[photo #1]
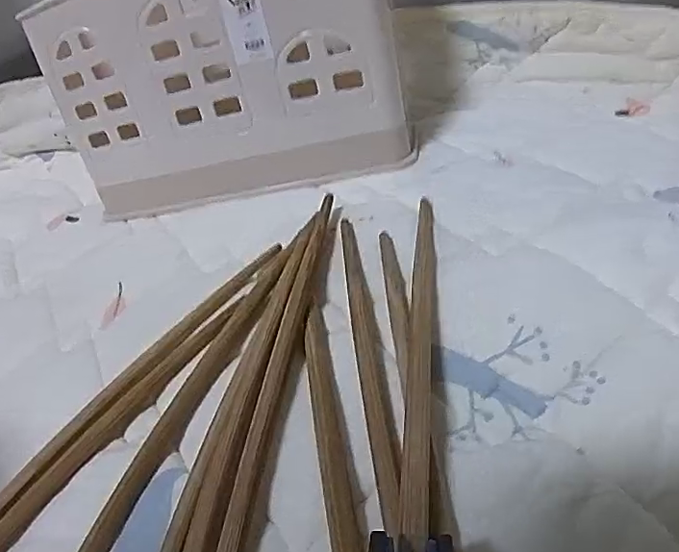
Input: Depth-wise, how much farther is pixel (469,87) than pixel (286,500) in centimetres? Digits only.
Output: 20.6
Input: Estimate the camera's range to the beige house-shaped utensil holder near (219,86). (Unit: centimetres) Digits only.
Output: 28.5
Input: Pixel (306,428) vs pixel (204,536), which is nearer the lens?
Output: pixel (204,536)
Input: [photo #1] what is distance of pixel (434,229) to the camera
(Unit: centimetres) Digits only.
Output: 25.3
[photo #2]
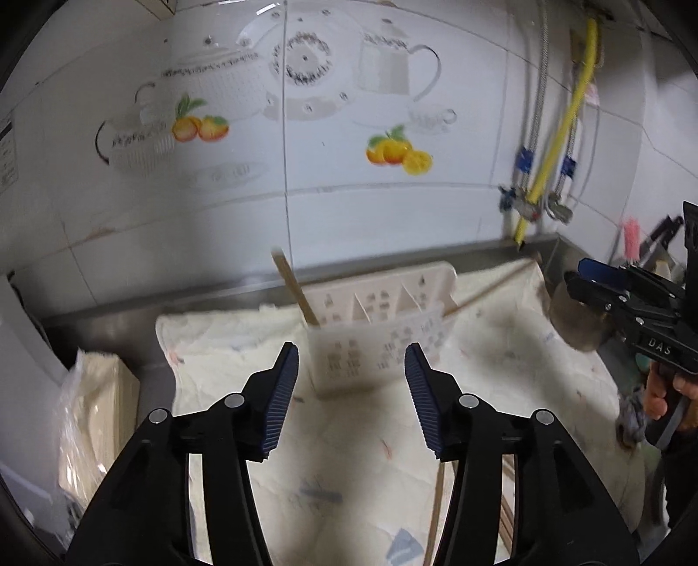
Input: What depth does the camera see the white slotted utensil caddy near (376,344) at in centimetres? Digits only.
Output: 27.7
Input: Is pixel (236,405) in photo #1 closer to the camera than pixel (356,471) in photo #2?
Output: Yes
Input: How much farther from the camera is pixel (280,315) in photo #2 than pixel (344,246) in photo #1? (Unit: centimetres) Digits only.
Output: 9.4
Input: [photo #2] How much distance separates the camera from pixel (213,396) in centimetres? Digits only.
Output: 30.0
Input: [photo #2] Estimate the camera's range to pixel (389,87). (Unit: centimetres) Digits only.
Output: 25.6
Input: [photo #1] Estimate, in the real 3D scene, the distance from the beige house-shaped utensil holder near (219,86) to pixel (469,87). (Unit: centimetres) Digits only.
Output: 16.2
